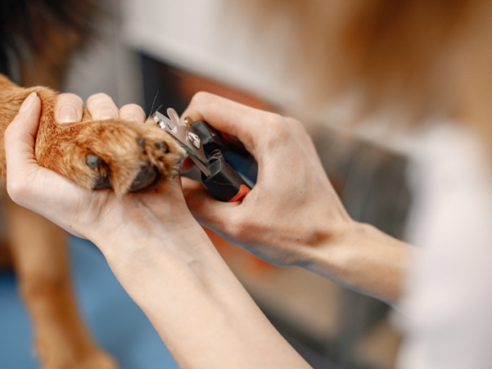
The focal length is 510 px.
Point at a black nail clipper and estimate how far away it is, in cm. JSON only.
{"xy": [213, 156], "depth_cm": 27.0}
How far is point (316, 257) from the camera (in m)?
0.30
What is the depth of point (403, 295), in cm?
31.4
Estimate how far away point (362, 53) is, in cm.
40.2
